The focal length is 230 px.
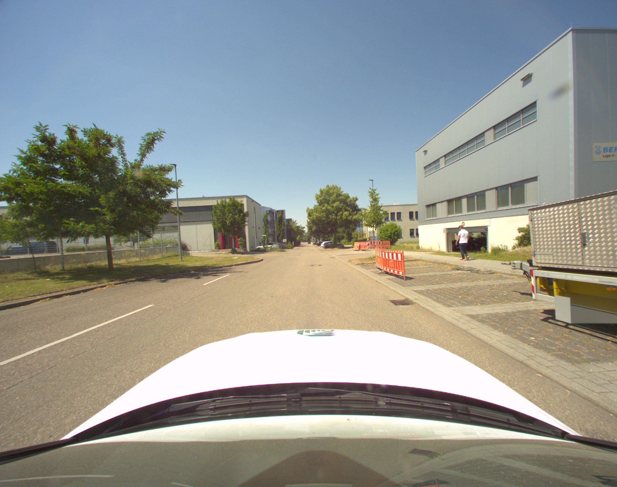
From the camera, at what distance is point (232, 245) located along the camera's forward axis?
132 ft

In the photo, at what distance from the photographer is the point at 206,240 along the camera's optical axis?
39.8 meters

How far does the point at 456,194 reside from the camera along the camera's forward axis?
23.1 meters

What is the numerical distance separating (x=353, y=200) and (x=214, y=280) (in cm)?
3382

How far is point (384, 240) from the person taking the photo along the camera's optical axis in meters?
34.0

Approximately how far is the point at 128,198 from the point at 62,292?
179 inches

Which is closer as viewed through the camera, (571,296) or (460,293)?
(571,296)

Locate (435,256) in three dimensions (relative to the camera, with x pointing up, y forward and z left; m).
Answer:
(-0.98, 15.98, -8.50)

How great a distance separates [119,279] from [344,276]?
10282mm

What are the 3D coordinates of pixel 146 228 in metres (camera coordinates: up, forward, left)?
(0.64, 10.77, 7.74)

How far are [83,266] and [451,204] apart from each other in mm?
30735

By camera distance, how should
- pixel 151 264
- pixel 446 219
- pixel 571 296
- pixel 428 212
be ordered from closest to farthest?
pixel 571 296 < pixel 151 264 < pixel 446 219 < pixel 428 212

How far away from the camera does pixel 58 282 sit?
933 cm

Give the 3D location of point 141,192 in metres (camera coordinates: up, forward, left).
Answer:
(2.28, 10.62, 7.87)

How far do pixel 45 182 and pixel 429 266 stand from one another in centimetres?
1732

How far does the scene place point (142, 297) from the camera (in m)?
7.46

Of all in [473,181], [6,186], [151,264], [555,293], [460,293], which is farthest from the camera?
[473,181]

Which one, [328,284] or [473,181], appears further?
[473,181]

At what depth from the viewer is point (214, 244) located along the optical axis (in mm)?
39852

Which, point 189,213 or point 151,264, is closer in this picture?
point 151,264

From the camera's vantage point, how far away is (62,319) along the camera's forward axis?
525 centimetres

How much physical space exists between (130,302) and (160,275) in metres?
5.71

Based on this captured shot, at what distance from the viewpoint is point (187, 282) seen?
10506mm
